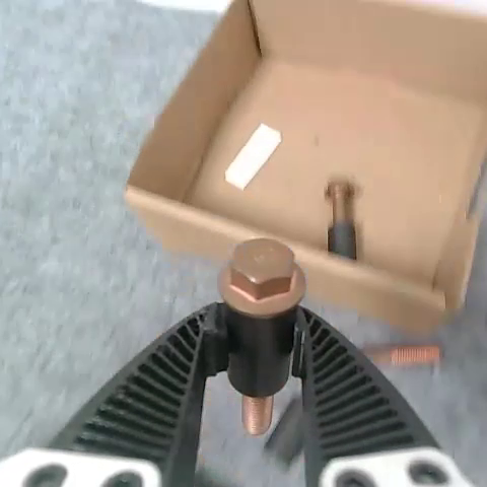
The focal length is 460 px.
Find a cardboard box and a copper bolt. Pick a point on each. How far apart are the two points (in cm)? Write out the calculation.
Cardboard box: at (398, 287), depth ≈ 21.8 cm
Copper bolt: at (261, 279), depth ≈ 10.1 cm
Difference in the image plane ≈ 6.4 cm
Depth difference = 21.8 - 10.1 = 11.7 cm
Distance = √(difference in the image plane² + depth difference²) = √(6.4² + 11.7²) = 13.3 cm
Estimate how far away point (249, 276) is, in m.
0.101
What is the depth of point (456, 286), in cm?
22.7
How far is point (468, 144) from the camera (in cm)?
32.5
